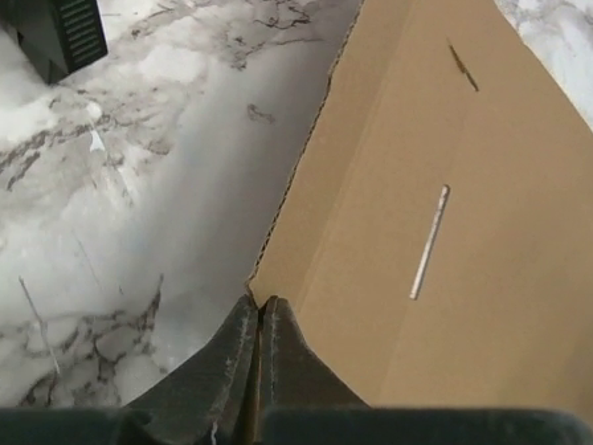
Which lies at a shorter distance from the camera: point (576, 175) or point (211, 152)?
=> Point (211, 152)
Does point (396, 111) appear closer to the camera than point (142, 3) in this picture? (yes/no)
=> No
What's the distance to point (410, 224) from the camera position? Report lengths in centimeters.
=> ~24 centimeters
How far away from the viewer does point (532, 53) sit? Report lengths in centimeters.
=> ~33 centimeters
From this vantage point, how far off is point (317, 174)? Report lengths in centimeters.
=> ~19 centimeters
